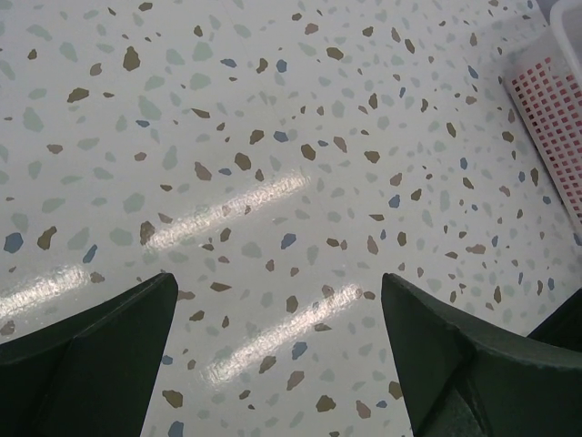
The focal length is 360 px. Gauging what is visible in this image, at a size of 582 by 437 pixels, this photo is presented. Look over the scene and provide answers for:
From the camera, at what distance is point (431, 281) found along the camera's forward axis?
39.5 cm

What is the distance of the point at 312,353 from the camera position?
0.335m

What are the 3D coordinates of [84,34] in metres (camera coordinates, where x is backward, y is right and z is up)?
(-0.316, -0.192, 0.169)

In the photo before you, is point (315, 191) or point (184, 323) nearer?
point (184, 323)

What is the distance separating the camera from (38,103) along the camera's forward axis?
294 mm

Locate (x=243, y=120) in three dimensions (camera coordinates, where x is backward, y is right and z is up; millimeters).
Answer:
(-353, -54, 100)

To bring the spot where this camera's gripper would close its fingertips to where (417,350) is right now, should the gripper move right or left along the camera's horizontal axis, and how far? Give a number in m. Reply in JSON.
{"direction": "right", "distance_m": 0.044}

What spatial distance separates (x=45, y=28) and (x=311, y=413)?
41.6 cm

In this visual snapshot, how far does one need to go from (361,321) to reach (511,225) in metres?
0.251

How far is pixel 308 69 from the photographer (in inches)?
15.36

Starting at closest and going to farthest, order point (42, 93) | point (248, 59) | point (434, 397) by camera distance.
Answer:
1. point (434, 397)
2. point (42, 93)
3. point (248, 59)

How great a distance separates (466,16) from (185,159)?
44.7 cm

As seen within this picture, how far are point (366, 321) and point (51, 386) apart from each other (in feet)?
1.048

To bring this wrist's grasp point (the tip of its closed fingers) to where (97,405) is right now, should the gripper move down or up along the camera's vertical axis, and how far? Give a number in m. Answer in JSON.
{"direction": "down", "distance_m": 0.022}

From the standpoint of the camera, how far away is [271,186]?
0.351 m

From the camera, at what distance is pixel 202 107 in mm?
341

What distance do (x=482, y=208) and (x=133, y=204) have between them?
397 millimetres

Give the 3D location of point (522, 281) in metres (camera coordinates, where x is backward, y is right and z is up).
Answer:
(-0.441, 0.284, -0.076)

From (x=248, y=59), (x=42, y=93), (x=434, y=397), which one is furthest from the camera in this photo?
(x=248, y=59)

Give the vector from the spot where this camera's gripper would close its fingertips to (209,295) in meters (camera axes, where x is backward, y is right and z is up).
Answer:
(-0.165, -0.069, -0.041)

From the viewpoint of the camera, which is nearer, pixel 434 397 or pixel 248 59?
pixel 434 397

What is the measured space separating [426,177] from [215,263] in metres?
0.263

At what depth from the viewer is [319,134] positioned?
0.380 meters

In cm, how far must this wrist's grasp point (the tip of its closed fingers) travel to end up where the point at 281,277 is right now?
19.2

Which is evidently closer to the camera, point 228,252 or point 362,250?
point 228,252

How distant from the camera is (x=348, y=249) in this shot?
0.367 meters

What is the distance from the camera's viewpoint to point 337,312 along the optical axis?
1.151 ft
